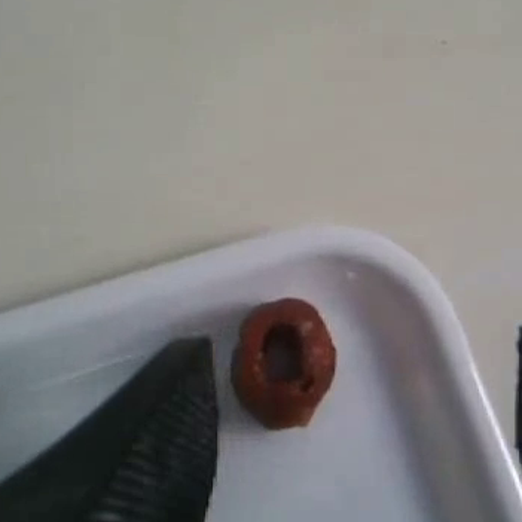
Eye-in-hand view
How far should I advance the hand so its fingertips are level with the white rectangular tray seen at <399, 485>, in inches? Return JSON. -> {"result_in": 1.1}
